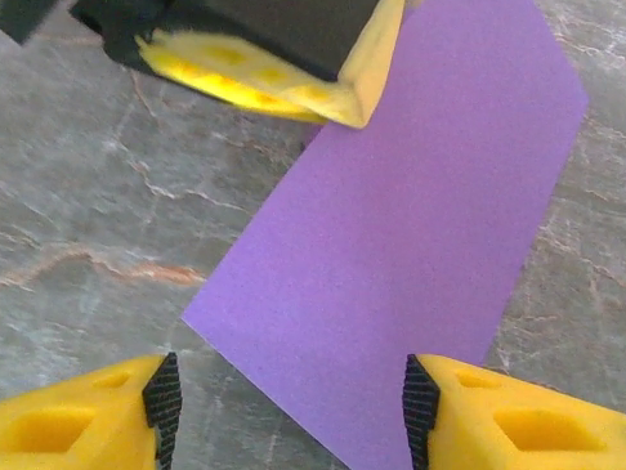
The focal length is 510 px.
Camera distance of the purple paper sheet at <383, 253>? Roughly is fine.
14 cm
